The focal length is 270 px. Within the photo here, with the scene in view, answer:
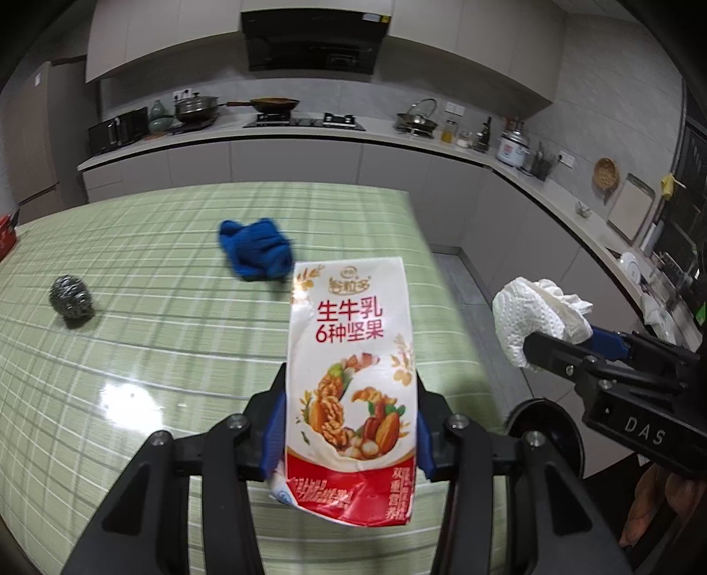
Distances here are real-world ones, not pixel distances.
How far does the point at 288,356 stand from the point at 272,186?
43.4 cm

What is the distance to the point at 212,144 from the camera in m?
1.217

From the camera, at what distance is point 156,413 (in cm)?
15.3

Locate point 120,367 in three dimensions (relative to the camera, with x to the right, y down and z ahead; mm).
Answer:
(-197, 57, 171)

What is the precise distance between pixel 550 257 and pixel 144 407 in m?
1.464

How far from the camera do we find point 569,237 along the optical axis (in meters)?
0.886

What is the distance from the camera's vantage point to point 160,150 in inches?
46.04

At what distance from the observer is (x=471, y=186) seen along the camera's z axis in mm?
1534

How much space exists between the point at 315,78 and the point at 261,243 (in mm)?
1889

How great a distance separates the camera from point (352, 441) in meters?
0.083

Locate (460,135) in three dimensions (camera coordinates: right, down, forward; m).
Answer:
(0.858, -1.249, 1.619)

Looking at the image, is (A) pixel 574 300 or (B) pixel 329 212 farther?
(B) pixel 329 212

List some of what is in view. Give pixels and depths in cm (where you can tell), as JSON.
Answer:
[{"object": "green checked table", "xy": [154, 319], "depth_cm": 21.4}, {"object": "blue cloth", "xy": [256, 249], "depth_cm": 25.3}, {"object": "black round bin", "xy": [548, 431]}, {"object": "steel scouring ball", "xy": [71, 296]}]

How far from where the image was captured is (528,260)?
46.58 inches

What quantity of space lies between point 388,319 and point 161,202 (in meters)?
0.499

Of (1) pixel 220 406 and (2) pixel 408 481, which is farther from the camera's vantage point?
(1) pixel 220 406

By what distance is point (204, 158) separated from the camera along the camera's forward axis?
1.270m

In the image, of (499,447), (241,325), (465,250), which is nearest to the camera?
(499,447)
